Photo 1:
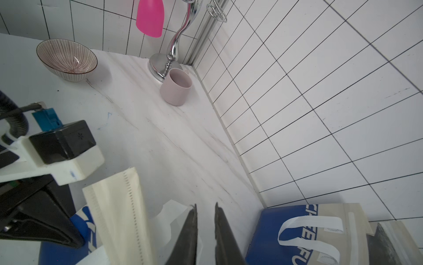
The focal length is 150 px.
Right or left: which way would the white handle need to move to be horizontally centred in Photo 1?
left
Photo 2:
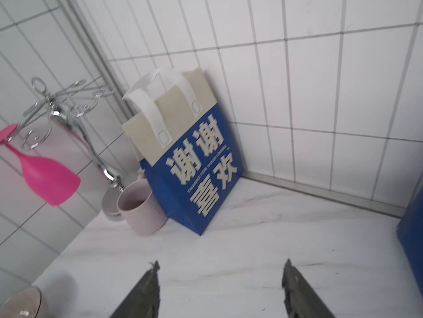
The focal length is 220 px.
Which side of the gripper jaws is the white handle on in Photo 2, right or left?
left
